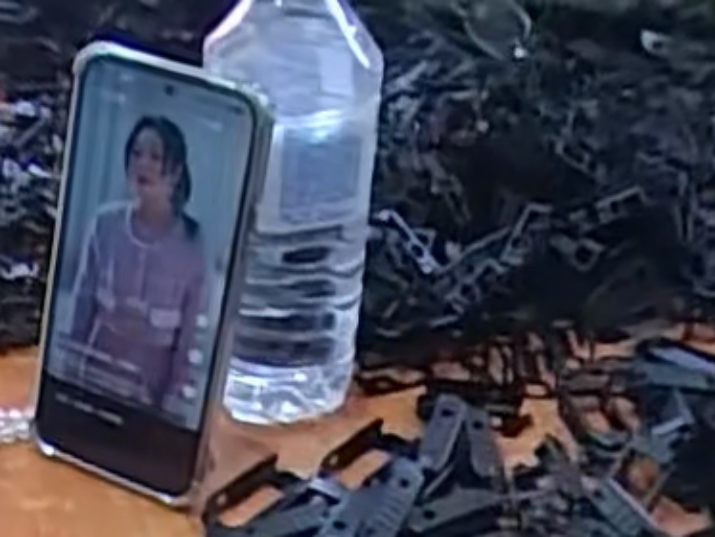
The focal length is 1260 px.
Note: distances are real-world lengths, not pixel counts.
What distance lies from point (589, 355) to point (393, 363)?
9.8 centimetres

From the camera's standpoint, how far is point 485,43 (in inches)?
33.63

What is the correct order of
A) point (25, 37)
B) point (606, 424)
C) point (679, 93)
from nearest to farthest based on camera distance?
point (606, 424) < point (679, 93) < point (25, 37)

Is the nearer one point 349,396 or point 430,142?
point 349,396

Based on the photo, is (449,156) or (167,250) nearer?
(167,250)

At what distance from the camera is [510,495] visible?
48.9cm

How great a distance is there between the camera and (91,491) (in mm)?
500

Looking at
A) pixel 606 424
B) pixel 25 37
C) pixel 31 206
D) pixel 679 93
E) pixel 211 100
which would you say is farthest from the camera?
pixel 25 37

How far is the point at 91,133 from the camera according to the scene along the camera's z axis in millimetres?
493

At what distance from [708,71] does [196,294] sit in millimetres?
447

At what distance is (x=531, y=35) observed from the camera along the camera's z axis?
83.8 cm

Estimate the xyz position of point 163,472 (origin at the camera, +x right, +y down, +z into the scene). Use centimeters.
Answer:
(-7.7, 8.2, 49.6)

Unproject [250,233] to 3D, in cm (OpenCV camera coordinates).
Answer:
(-4.1, -1.3, 47.4)

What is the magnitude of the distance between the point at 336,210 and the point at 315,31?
0.069 m

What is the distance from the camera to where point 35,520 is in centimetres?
48.5

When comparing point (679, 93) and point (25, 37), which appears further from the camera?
point (25, 37)

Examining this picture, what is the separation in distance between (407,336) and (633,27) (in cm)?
34.7

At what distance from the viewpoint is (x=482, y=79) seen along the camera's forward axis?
73.9cm

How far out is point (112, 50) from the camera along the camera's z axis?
1.547ft

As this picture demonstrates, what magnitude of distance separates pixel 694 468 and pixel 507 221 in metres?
0.158

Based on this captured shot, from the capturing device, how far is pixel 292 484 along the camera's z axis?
50.5cm

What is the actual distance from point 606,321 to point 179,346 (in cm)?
24.2

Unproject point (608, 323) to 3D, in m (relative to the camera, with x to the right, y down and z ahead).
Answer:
(0.124, 0.027, 0.626)
